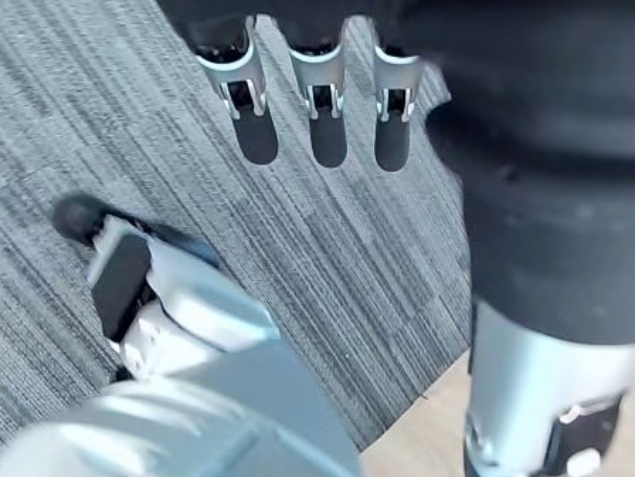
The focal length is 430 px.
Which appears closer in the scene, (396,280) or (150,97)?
(150,97)

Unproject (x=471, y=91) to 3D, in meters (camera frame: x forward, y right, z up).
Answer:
(0.048, 0.018, 0.017)

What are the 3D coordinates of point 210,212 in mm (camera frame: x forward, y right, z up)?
(606, -141, 36)

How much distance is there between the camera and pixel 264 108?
16.7cm

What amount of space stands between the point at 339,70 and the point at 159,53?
0.503m

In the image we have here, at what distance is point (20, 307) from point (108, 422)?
0.428 meters

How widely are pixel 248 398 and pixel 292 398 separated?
26 mm

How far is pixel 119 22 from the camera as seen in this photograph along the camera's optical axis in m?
0.570

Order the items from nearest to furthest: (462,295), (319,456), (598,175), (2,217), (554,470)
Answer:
(598,175), (554,470), (319,456), (2,217), (462,295)

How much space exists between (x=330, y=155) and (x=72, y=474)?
0.522 feet

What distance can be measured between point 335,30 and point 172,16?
0.071m

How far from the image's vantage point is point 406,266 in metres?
0.708

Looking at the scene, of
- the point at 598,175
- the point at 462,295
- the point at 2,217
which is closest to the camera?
the point at 598,175

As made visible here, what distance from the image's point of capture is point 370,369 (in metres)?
0.689

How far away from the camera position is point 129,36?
0.573 metres

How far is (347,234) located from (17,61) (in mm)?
451

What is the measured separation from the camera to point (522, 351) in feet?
0.196

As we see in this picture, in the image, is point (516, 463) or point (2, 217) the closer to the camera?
point (516, 463)

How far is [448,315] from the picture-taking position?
73.6 cm

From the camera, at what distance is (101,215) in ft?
1.849

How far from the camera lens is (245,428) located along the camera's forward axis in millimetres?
196

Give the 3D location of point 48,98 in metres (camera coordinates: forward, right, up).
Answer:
(0.546, -0.306, 0.162)

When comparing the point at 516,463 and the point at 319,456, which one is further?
the point at 319,456
